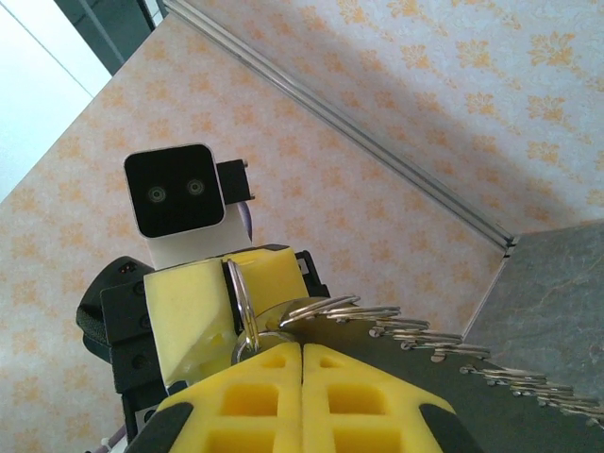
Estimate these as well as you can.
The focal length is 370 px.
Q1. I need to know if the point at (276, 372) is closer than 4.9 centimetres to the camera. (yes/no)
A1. no

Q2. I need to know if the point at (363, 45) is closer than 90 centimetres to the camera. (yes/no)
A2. yes

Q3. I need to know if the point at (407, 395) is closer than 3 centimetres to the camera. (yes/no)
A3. no

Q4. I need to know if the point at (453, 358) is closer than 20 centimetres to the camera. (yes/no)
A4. yes

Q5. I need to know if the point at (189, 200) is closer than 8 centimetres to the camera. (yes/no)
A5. no

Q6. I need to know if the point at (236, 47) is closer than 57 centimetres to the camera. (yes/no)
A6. no

